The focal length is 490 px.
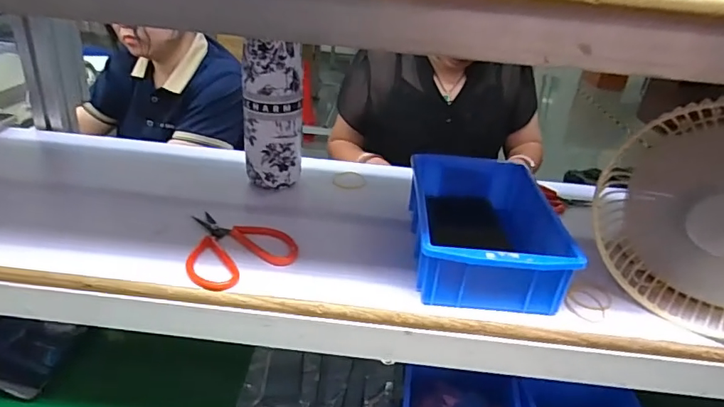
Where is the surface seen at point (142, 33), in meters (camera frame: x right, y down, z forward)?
(-0.422, -0.328, 0.952)

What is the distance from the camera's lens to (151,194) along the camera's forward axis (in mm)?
784

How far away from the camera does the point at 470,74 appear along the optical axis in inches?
41.05

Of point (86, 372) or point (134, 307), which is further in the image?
point (86, 372)

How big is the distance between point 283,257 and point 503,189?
26.0cm

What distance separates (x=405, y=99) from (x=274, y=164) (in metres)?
0.56

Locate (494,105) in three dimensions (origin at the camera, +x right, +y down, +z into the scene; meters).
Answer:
(0.291, -0.215, 1.085)

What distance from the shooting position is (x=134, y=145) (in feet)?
2.51

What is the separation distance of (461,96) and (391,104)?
149mm

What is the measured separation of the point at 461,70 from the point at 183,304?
80.1cm

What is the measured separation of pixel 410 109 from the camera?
1070mm

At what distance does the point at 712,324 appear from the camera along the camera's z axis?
0.43m

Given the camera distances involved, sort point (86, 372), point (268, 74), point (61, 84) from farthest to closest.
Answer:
1. point (61, 84)
2. point (86, 372)
3. point (268, 74)

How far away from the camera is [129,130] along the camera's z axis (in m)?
1.12

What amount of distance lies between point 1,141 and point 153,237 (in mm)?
251

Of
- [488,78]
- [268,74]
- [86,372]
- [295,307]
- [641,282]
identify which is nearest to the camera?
[295,307]

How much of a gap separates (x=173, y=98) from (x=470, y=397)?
857 mm

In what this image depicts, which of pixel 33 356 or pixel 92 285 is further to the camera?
pixel 33 356

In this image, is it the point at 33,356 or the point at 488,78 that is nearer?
the point at 33,356

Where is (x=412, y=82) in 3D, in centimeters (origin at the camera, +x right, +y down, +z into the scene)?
(10.7, -25.8, 105.7)

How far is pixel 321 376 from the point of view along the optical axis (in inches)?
24.34

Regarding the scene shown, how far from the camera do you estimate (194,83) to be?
105.0 cm

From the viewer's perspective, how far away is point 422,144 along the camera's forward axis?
1077mm
